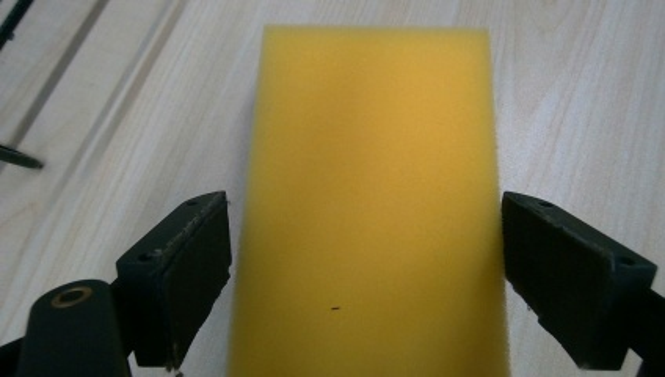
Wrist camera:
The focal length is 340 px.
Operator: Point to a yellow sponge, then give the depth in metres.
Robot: (369,204), 0.09 m
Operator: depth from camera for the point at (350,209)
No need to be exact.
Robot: 0.09 m
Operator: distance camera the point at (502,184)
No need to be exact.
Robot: 0.13 m
